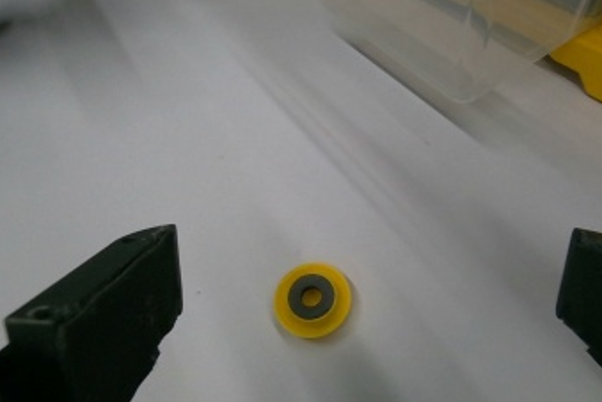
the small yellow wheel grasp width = 30 millimetres
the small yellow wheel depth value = 151 millimetres
